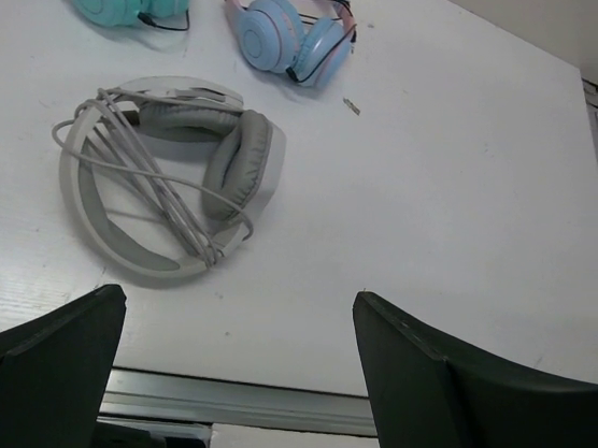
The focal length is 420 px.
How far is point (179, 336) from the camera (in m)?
0.42
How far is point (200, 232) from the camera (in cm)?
42.7
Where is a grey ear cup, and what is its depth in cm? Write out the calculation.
Location: (157, 115)
Edges: (140, 112), (236, 125)
Span in the image = √((236 - 140)² + (125 - 112)²) = 97 px
True span ≈ 9.3 cm
Depth = focal length × true span / span in the image = 420 × 9.3 / 97 = 40.3 cm
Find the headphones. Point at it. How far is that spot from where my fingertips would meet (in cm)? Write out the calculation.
Where the fingertips would meet: pixel (236, 296), depth ≈ 14.9 cm
Headphones: pixel (276, 45), depth ≈ 49.3 cm
Ahead = object depth - fingertip depth = 49.3 - 14.9 = 34.4 cm
Right of the fingertips ≈ 3.3 cm
Down from the fingertips ≈ -25.5 cm
Straight-line distance = √(ahead² + right² + down²) = √(34.4² + 3.3² + (-25.5)²) = 42.9 cm
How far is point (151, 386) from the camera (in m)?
0.40
